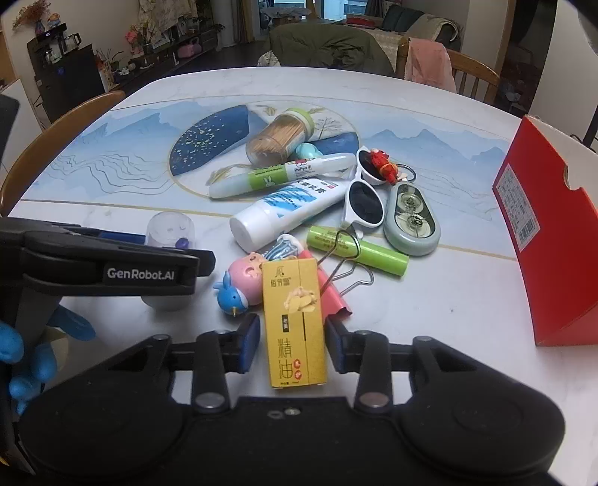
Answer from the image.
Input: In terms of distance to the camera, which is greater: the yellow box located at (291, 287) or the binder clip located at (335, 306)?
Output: binder clip
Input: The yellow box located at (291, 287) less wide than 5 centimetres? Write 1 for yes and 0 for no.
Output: 1
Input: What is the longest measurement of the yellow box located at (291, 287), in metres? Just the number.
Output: 0.066
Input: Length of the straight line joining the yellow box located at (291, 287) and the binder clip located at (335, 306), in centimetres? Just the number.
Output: 4.5
